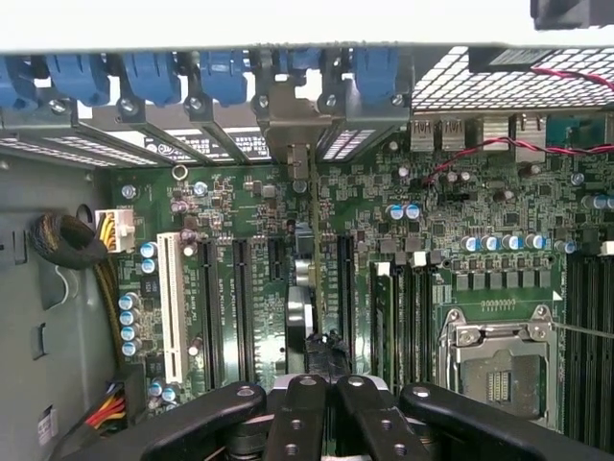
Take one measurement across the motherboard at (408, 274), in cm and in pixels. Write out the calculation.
Physical size ≈ 29.5 cm
Edges: (119, 274), (602, 274)
Size in pixels = 602 - 119 = 483 px
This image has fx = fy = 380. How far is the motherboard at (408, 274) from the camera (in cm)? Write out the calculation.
Distance from the camera = focal length × physical size / size in pixels = 380 × 29.5 / 483 = 23.2 cm
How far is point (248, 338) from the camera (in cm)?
22.8
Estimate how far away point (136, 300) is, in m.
0.22
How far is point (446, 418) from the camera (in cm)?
9.2
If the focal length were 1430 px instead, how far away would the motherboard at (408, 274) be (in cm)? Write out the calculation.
Distance from the camera = focal length × physical size / size in pixels = 1430 × 29.5 / 483 = 87.3 cm
